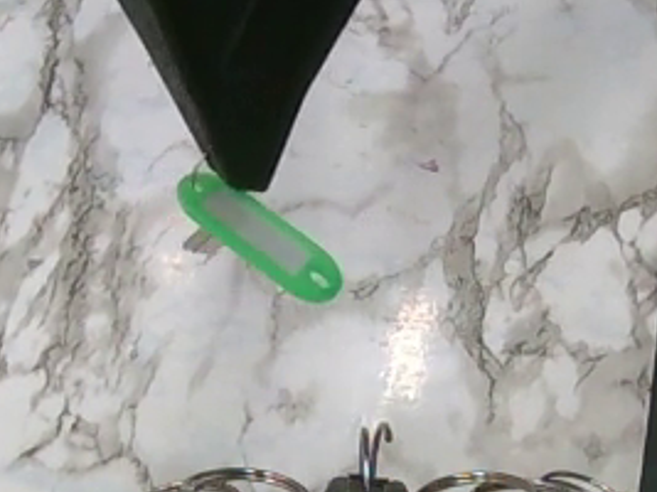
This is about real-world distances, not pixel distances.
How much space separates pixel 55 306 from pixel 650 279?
25.7 cm

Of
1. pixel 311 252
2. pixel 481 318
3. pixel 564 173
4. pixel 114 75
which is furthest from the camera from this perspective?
pixel 114 75

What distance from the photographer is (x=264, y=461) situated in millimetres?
378

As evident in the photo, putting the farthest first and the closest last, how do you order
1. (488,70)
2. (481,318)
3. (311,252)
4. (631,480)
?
(488,70) > (481,318) > (631,480) > (311,252)

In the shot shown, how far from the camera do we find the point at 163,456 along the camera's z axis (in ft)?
1.267

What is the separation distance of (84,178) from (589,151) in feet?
0.766

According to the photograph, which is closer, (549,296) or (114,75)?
(549,296)

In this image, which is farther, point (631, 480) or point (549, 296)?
point (549, 296)

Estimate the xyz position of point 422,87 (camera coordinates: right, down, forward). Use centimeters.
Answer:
(4.5, -7.4, 47.0)

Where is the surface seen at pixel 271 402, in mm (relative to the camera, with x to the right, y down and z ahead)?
(-23, 64, 392)

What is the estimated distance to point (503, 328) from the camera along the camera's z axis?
0.395 meters

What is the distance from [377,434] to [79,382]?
0.428 ft

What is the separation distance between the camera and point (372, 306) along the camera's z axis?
0.409 m

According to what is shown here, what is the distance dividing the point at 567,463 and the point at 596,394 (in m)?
0.032

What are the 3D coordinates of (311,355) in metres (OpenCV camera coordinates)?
(-0.007, 0.046, 0.401)

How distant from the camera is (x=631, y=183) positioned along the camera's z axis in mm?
423

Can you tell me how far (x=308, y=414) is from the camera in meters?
0.387

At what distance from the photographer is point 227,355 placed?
0.407m

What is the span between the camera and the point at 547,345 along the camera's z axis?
0.388 m

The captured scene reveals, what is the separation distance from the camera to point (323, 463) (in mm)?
374

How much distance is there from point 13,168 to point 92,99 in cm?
5.1

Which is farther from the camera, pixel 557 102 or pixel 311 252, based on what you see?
pixel 557 102

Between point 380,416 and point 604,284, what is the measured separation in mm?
110
